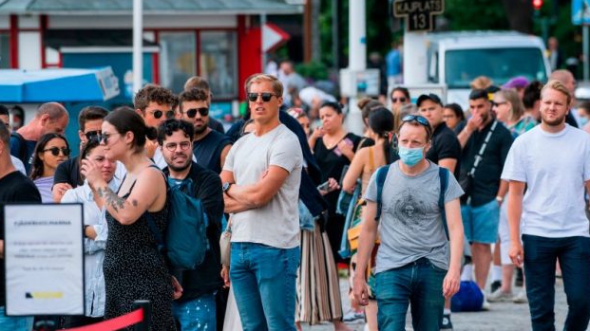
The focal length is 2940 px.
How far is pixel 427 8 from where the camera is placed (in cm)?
3156

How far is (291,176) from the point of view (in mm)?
16735

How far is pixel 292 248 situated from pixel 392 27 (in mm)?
18050

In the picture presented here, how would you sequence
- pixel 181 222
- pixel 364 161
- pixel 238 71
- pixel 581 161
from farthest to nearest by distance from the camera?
pixel 238 71
pixel 364 161
pixel 581 161
pixel 181 222

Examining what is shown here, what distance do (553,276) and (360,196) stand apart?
3735 millimetres

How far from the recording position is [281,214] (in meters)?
16.6

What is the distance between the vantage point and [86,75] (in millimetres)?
27960

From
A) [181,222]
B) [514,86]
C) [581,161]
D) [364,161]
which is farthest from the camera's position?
[514,86]

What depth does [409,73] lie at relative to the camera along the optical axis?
3271cm

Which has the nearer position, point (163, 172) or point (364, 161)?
point (163, 172)

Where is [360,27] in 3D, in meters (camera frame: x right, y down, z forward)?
(0.95, -2.01, 42.60)

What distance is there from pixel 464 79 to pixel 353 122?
8.12 metres

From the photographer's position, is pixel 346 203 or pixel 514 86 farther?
pixel 514 86

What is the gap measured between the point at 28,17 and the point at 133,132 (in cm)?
4154

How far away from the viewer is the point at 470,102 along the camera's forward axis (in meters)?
25.4

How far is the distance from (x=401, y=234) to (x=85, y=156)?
6.06 feet

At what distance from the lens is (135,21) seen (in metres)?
47.3

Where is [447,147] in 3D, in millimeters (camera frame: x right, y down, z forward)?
(1177, -139, 22632)

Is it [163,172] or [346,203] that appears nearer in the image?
[163,172]

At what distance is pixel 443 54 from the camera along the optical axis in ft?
161

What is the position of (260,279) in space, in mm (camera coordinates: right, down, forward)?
(-192, 639, 16484)

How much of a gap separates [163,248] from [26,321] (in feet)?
2.55

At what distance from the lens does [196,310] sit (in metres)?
16.0
